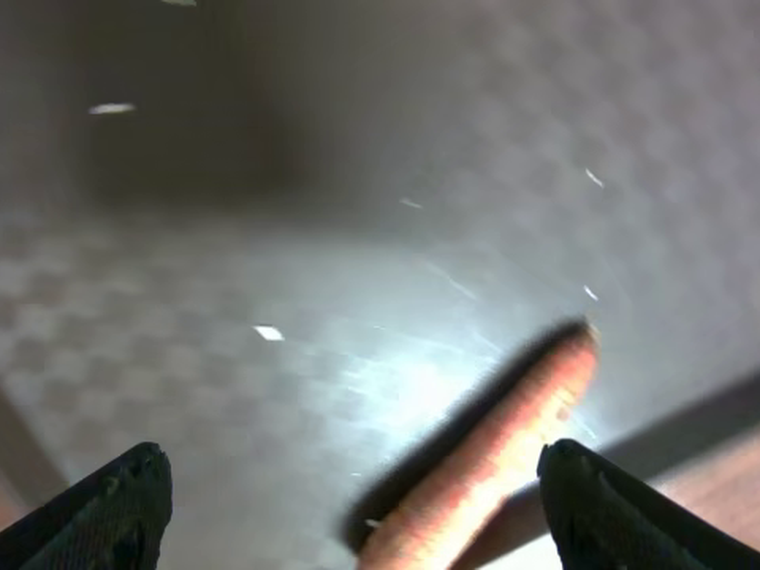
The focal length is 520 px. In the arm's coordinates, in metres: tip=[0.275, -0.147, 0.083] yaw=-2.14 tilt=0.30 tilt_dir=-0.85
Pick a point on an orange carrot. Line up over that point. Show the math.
Orange carrot: pixel (448, 507)
Going straight down, the gripper lands at: (328, 336)
Gap right in the image ~ 0.042 m
Gap up in the image ~ -0.058 m
Image right, in the arm's axes = (cos(yaw), sin(yaw)) = (cos(-2.14), sin(-2.14)) = (-0.539, -0.842)
Image up, in the arm's axes = (-sin(yaw), cos(yaw)) = (0.842, -0.539)
Move = gap right * image right + gap up * image up = 0.042 * (-0.539, -0.842) + (-0.058) * (0.842, -0.539) = (-0.071, -0.004) m
New position = tip + move = (0.275, -0.147) + (-0.071, -0.004) = (0.204, -0.151) m
Length of the move = sqrt((-0.071)**2 + (-0.004)**2) = 0.071 m
Lined up already (within 0.02 m)? 0.071 >= 0.02, so no
